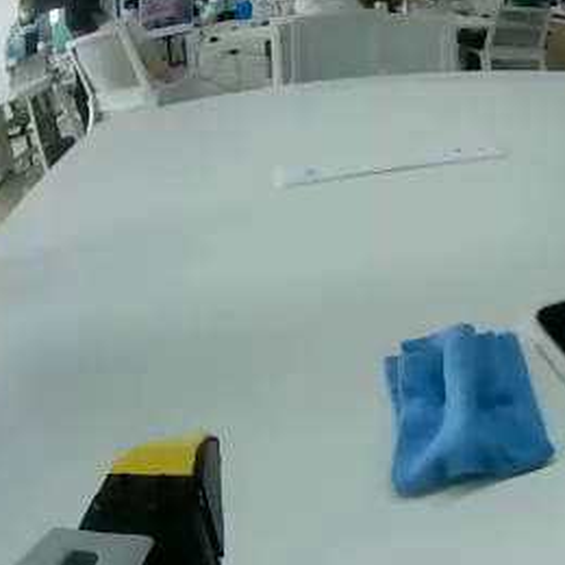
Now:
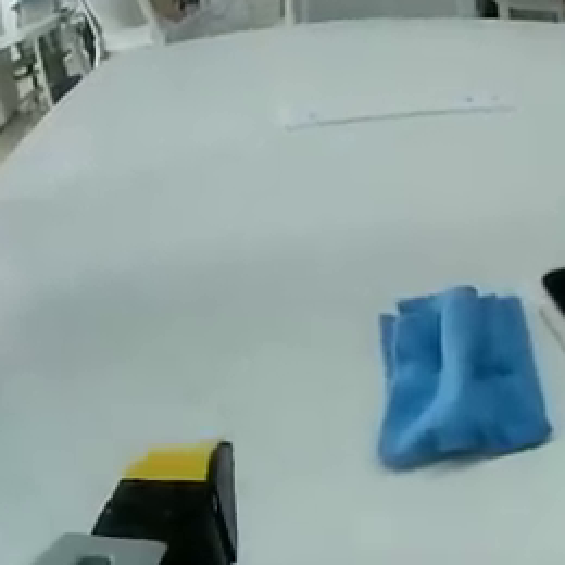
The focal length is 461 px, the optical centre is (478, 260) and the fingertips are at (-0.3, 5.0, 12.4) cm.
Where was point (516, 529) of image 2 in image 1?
[525, 545]
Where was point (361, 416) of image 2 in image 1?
[369, 449]
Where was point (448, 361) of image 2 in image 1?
[452, 394]
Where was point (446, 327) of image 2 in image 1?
[448, 363]
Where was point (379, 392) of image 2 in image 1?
[388, 426]
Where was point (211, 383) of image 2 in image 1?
[216, 420]
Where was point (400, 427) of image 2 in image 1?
[411, 455]
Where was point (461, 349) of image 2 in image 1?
[464, 382]
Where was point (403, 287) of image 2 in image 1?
[404, 330]
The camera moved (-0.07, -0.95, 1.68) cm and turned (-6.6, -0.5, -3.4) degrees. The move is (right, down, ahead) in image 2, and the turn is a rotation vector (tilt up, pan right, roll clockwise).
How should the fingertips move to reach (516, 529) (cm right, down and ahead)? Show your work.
Same point in image 1: (525, 545)
Lens distortion: too large to triangulate
Estimated depth ≈ 19.6 cm
Right of the camera ≈ 1.9 cm
Down from the camera ≈ 13.1 cm
Offset = (right, down, depth) − fingertips = (1.9, 13.1, 19.6) − (-0.3, 5.0, 12.4) = (2.2, 8.1, 7.2) cm
If I closed now, would that point be between the fingertips? no
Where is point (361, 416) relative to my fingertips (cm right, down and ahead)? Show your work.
Same point in image 1: (369, 449)
Lens distortion: too large to triangulate
Estimated depth ≈ 24.1 cm
Right of the camera ≈ -6.5 cm
Down from the camera ≈ 8.7 cm
Offset = (right, down, depth) − fingertips = (-6.5, 8.7, 24.1) − (-0.3, 5.0, 12.4) = (-6.2, 3.7, 11.7) cm
If I closed now, would that point be between the fingertips? no
